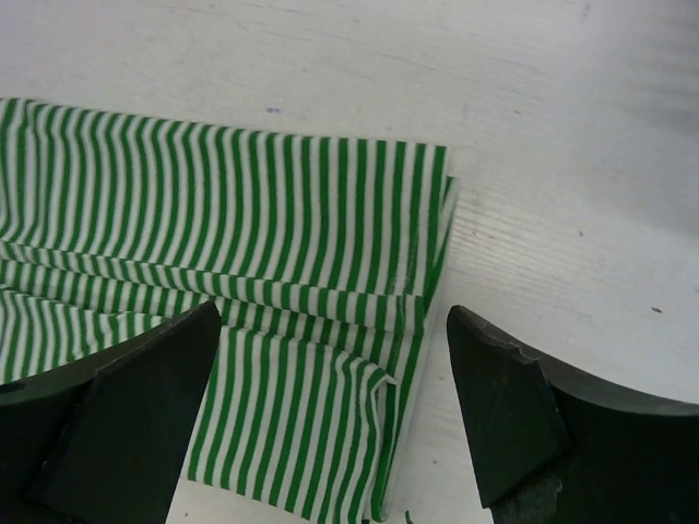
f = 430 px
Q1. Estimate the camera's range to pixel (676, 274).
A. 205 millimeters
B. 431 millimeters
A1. A. 205 millimeters

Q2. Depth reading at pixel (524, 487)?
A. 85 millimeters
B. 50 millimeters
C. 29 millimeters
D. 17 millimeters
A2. A. 85 millimeters

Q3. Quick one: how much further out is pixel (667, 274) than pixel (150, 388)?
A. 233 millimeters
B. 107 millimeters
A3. B. 107 millimeters

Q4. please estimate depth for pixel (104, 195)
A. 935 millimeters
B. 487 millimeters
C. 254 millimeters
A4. C. 254 millimeters

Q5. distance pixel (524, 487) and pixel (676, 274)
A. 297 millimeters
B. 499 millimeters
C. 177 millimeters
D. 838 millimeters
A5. C. 177 millimeters

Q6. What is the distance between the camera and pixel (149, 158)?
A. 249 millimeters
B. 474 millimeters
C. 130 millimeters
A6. A. 249 millimeters

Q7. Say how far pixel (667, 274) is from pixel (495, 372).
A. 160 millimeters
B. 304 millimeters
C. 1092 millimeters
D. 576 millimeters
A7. A. 160 millimeters

